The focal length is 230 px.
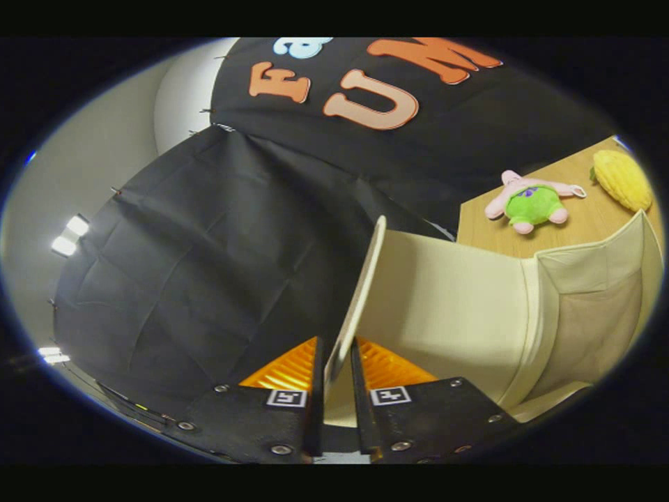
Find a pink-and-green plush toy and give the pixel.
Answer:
(532, 200)

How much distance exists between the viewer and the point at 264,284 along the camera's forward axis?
675mm

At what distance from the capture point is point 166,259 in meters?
0.570

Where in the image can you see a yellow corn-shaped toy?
(622,180)

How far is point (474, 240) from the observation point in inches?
19.07

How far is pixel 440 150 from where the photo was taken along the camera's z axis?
24.86 inches

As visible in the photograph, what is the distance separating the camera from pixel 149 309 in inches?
19.81

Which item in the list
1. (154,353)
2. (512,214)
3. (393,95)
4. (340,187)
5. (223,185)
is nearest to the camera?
(512,214)

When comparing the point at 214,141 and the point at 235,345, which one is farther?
the point at 214,141

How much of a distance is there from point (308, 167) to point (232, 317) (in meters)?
0.683

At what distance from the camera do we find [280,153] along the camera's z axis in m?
0.837

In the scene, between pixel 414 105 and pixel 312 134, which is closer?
pixel 414 105

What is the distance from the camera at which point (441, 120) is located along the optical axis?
1.757 feet

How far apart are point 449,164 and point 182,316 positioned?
3.329ft

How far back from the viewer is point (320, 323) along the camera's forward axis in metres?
0.697

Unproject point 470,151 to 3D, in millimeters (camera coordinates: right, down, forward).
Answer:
(432, -369, 569)

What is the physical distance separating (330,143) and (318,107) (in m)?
0.184

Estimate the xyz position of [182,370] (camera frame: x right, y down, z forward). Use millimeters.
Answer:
(-456, 402, 476)

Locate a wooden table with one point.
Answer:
(586, 224)

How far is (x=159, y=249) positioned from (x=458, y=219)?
1083 mm
